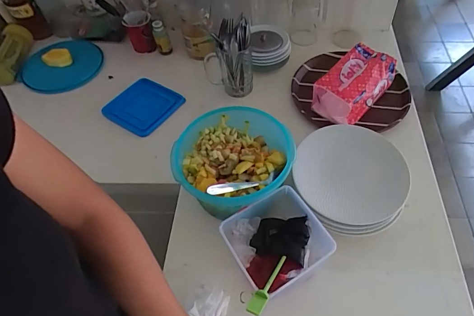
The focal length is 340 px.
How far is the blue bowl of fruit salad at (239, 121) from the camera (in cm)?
61.0
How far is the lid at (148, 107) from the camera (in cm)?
78.5
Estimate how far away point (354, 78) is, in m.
0.732
